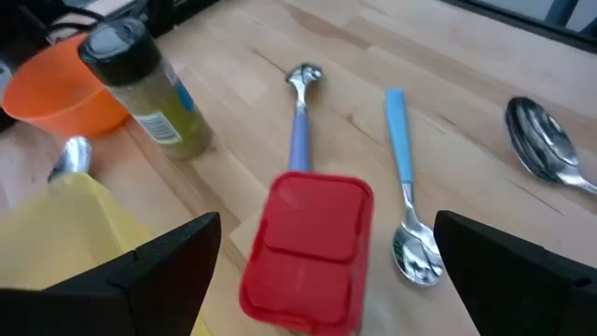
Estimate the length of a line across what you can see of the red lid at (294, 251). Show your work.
Physical size ≈ 4.6 cm
Edge pixels: (253, 247), (366, 259)
Size in the image = √((366 − 253)² + (259 − 247)²) = 114 px
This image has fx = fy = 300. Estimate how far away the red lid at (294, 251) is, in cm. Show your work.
Distance = focal length × physical size / size in the image = 300 × 4.6 / 114 = 12.1 cm
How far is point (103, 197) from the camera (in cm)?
17.3
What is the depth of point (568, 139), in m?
0.197
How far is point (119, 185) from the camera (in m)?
0.261
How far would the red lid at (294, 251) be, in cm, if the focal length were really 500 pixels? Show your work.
Distance = focal length × physical size / size in the image = 500 × 4.6 / 114 = 20.2 cm
